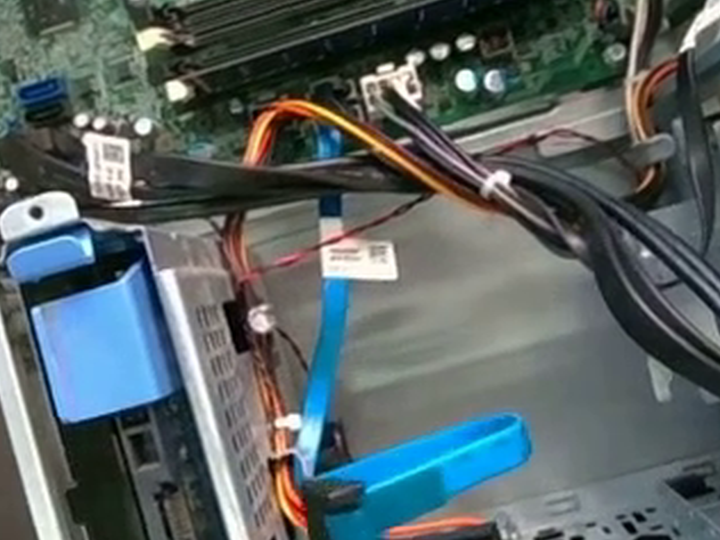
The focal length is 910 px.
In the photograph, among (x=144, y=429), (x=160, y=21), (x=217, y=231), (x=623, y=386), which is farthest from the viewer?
(x=623, y=386)

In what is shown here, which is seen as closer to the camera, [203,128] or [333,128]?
[333,128]

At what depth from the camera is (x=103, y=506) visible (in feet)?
0.627

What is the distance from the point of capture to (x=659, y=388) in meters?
0.277

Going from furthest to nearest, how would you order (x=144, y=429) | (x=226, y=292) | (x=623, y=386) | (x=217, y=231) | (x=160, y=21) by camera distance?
1. (x=623, y=386)
2. (x=160, y=21)
3. (x=217, y=231)
4. (x=226, y=292)
5. (x=144, y=429)

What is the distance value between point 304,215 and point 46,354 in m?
0.155

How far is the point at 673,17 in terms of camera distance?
326mm

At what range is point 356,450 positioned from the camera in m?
0.342

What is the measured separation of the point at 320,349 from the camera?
0.279 metres

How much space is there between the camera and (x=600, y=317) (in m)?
0.338

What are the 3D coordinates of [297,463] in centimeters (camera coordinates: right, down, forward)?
(-1.8, 5.5, 25.5)

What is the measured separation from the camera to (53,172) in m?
0.265

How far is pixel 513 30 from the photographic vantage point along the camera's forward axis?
1.056ft

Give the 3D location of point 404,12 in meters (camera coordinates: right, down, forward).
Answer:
(0.014, -0.083, 0.294)

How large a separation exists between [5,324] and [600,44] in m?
0.226

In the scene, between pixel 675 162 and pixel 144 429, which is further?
pixel 675 162

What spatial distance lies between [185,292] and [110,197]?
0.074 meters

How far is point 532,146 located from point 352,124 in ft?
0.268

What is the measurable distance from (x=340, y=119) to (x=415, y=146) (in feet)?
0.081

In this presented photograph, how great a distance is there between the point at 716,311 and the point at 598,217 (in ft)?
0.131

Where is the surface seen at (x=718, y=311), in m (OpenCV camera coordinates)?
(0.087, 0.010, 0.224)

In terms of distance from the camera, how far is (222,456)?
196 millimetres

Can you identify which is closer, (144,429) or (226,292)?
(144,429)
